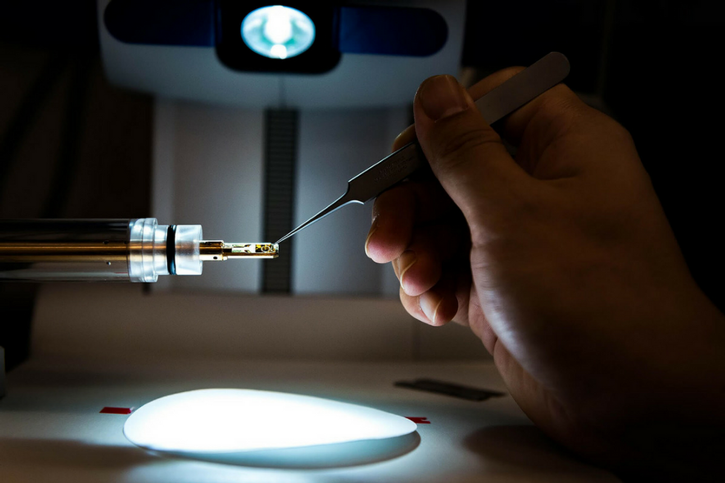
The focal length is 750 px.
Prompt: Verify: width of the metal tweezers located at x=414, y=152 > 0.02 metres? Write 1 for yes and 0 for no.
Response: 0

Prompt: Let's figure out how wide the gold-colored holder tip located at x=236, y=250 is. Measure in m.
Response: around 0.006 metres

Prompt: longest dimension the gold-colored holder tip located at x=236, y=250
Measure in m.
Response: around 0.029 metres

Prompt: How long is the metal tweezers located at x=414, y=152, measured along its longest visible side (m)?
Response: around 0.128 metres

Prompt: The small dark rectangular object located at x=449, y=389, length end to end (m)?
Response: around 0.047 metres

